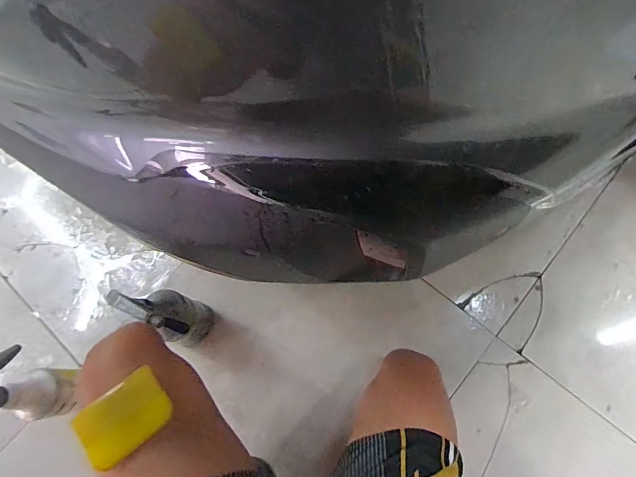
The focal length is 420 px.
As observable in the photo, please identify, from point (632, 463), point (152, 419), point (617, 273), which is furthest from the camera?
point (617, 273)

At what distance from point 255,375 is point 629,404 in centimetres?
70.8

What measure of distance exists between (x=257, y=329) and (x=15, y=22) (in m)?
0.68

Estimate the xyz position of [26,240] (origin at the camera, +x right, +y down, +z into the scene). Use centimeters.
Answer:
(-69.2, 0.6, 98.8)

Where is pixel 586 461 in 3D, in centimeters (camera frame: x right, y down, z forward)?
(48.0, 40.1, 74.8)

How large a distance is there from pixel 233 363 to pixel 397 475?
404 mm

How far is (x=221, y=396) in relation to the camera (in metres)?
0.83

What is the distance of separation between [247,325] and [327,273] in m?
0.44

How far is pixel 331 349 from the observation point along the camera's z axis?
84.9 centimetres

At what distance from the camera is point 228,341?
0.86m

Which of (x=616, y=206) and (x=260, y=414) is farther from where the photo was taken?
(x=616, y=206)

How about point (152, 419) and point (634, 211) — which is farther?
point (634, 211)

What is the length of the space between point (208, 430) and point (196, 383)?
0.06m

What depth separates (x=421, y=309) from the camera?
85.0 centimetres

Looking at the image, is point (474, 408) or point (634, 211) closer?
point (474, 408)

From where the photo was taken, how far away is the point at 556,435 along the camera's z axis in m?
0.77

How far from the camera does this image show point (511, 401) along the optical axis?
2.586ft

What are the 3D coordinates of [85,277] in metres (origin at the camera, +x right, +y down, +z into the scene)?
(-0.544, 0.093, 0.977)

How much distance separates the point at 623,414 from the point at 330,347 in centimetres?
54.9

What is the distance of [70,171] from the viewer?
0.45m

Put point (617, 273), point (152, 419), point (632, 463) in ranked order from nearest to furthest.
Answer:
point (152, 419) < point (632, 463) < point (617, 273)

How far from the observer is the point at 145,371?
0.51 metres

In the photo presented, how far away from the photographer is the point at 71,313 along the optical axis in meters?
0.95
